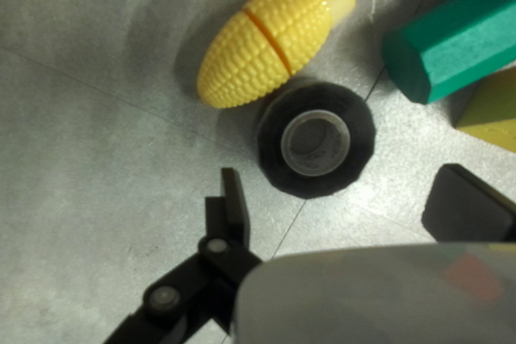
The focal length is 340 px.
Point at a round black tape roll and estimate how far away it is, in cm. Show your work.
Location: (282, 159)
Endpoints: (257, 149), (374, 127)
Apparent size = sqrt((374 - 257)**2 + (149 - 127)**2) = 119 px
Actual size ~ 5.3 cm
Distance from the camera = focal length * actual size / apparent size = 340 * 5.3 / 119 = 15.1 cm
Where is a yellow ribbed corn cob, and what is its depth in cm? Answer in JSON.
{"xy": [273, 50], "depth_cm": 14.2}
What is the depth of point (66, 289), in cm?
22.9
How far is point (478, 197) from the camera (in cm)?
12.0
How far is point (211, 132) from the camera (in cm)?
19.0
